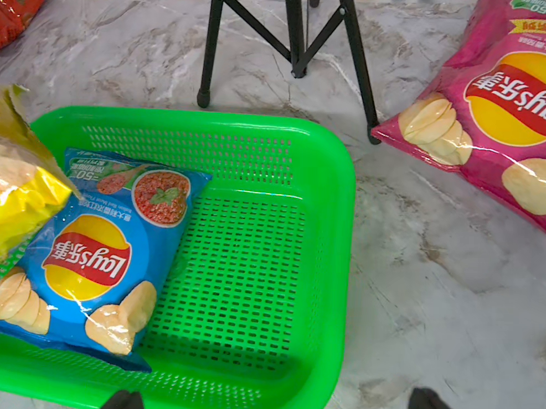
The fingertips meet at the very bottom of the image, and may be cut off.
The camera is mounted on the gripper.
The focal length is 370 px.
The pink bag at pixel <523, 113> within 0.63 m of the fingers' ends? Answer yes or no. Yes.
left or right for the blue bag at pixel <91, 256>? Left.
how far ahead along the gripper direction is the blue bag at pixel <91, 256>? 0.228 m.
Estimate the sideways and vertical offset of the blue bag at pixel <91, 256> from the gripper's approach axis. 0.176 m to the left, then 0.117 m down.
